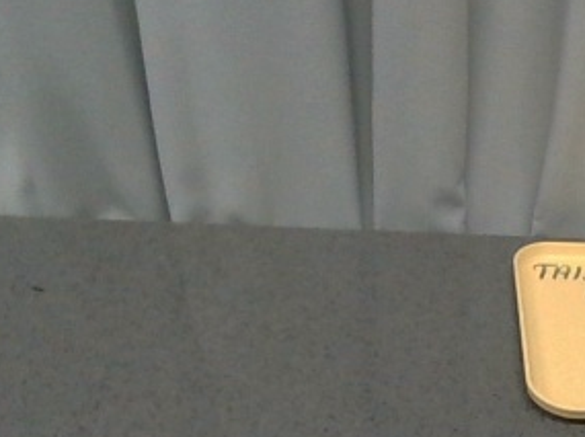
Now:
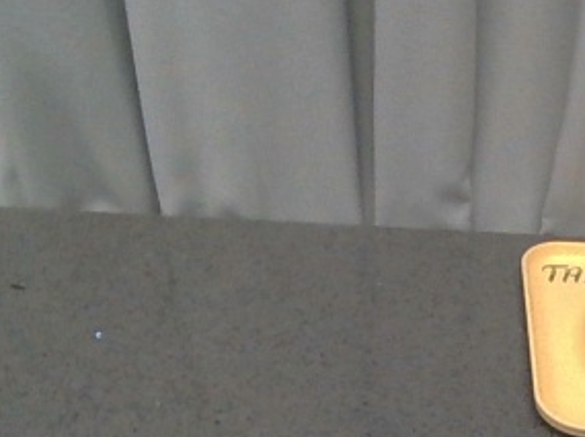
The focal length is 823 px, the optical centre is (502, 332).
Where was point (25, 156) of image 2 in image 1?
[42, 168]
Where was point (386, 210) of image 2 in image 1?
[385, 214]
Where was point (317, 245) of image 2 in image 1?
[319, 248]
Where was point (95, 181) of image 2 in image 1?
[108, 191]
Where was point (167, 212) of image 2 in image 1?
[177, 219]
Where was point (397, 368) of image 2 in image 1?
[397, 358]
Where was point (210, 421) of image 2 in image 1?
[223, 408]
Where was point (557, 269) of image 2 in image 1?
[547, 268]
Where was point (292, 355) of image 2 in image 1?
[298, 348]
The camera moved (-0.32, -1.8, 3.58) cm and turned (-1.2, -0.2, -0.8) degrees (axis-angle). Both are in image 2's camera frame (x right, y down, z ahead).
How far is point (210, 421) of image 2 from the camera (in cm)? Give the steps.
In image 1: (223, 408)
Lens distortion: small
Without the rotation = (223, 408) rotated by (1.2, 0.2, 0.8) degrees = (226, 387)
Parallax in y = 387 - 421 = -34 px
Pixels from centre = 387 - 332 = 55 px
Depth = (focal length × move down - pixels from centre × move ahead) / parallax = (823 × (-1.8) - 55 × 3.58) / (-34) = (-1481.4 - 196.9) / (-34) = -1678.3 / (-34) = 49.4 cm
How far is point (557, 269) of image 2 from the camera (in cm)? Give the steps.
In image 1: (547, 268)
Lens distortion: small
Without the rotation = (547, 268) rotated by (1.2, 0.2, 0.8) degrees = (551, 251)
Parallax in y = 251 - 269 = -18 px
Pixels from centre = 251 - 332 = -81 px
Depth = (focal length × move down - pixels from centre × move ahead) / parallax = (823 × (-1.8) - (-81) × 3.58) / (-18) = (-1481.4 - (-289.98)) / (-18) = -1191.42 / (-18) = 66.2 cm
